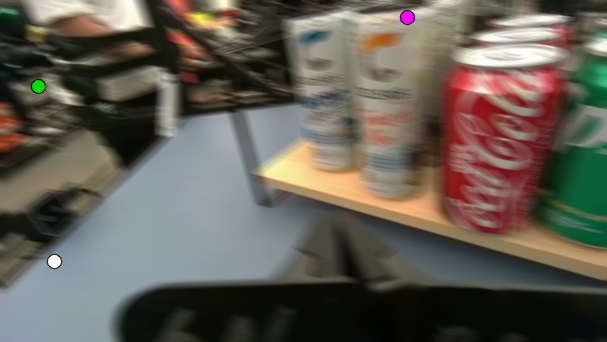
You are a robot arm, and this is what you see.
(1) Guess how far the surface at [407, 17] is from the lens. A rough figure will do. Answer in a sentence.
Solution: The range from the camera to the surface at [407, 17] is 8 inches.
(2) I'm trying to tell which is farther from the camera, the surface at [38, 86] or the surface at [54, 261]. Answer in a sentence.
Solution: Ranking the surface at [38, 86] and the surface at [54, 261] by depth, the farther comes out as the surface at [38, 86].
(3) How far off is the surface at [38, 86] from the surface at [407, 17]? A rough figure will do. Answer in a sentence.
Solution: A string stretched from the surface at [407, 17] to the surface at [38, 86] would measure 168 inches.
